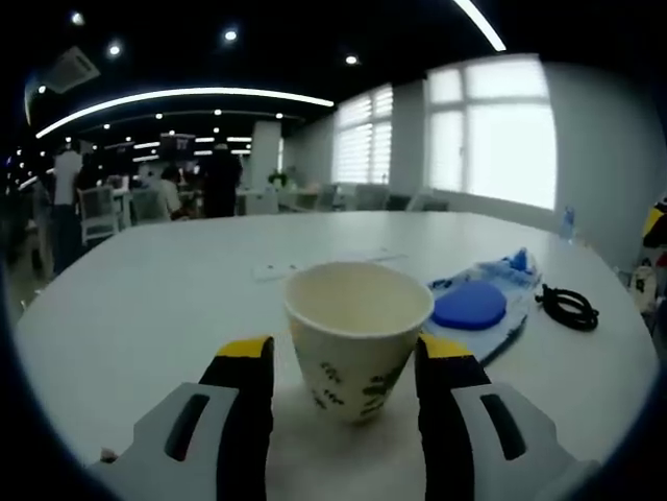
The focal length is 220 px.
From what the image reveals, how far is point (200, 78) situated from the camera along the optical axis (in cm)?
236.1

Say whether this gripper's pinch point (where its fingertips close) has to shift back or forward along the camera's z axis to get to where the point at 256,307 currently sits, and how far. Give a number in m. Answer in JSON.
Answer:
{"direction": "forward", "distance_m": 0.088}

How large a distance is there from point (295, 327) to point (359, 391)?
0.041 m

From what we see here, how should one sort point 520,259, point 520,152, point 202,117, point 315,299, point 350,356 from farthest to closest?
point 202,117
point 520,152
point 520,259
point 315,299
point 350,356

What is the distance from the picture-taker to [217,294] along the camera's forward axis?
22.5 centimetres

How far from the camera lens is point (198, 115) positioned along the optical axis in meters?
3.767

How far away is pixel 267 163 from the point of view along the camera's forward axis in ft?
16.848

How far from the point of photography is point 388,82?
9.392 ft

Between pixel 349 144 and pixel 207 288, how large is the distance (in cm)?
412.2

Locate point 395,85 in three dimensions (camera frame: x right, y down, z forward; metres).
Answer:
(0.833, -2.498, 2.762)

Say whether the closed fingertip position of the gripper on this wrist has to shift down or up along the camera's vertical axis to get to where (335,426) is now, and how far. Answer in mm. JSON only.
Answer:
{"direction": "down", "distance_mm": 53}

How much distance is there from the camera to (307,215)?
86.9 centimetres

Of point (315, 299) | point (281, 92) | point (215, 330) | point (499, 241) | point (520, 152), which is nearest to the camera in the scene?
point (315, 299)

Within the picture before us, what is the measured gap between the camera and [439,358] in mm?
77

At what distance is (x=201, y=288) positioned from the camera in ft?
0.764

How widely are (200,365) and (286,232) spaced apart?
1.492 ft

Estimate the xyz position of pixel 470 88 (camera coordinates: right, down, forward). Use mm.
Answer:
(1539, -1870, 1832)

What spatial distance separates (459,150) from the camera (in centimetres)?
219.7

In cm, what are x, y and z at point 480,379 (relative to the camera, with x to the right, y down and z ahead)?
(5.0, 4.9, 5.7)

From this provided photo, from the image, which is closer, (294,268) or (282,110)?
(294,268)

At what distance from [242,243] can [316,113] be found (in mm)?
5335

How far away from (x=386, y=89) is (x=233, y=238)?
366.1 centimetres

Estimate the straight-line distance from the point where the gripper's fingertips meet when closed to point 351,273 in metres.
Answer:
0.034

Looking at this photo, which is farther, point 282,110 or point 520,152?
point 282,110

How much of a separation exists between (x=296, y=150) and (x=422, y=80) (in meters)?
3.820

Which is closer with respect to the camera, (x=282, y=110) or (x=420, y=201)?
(x=420, y=201)

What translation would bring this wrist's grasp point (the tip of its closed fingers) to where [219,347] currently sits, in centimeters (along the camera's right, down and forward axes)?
(-9.8, 3.3, 2.1)
